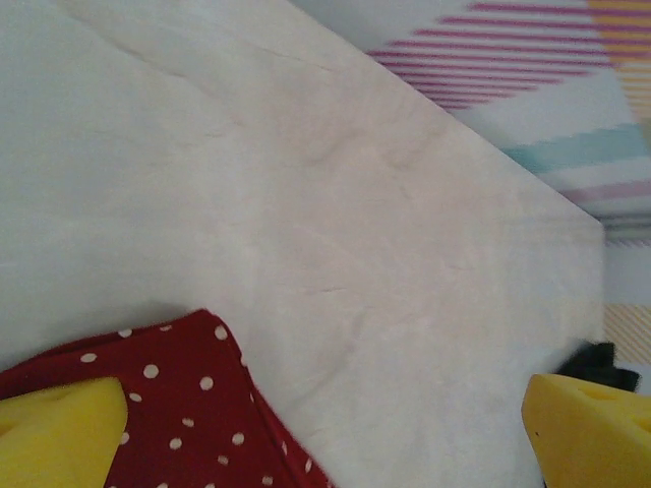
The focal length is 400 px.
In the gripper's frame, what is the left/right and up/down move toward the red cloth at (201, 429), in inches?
left 1.2; down 0.7
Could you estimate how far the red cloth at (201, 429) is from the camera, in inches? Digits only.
4.1
